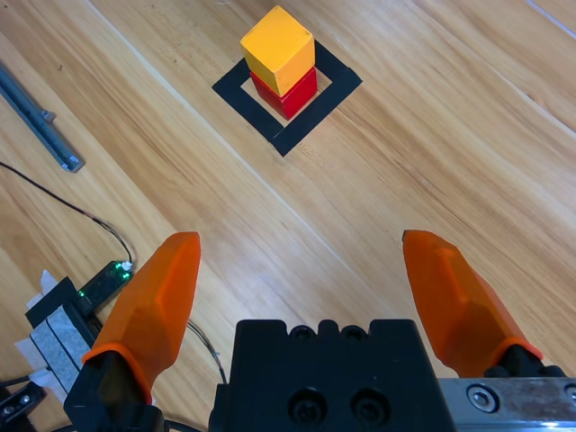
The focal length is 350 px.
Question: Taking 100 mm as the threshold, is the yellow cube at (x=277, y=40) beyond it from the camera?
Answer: yep

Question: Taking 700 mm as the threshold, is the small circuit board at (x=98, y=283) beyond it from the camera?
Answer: nope

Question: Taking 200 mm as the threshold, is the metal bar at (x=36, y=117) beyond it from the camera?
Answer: yep

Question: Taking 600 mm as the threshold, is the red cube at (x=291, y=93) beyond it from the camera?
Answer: nope

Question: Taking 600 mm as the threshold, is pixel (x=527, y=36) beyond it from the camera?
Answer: nope

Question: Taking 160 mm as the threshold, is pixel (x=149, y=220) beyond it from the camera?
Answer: yep

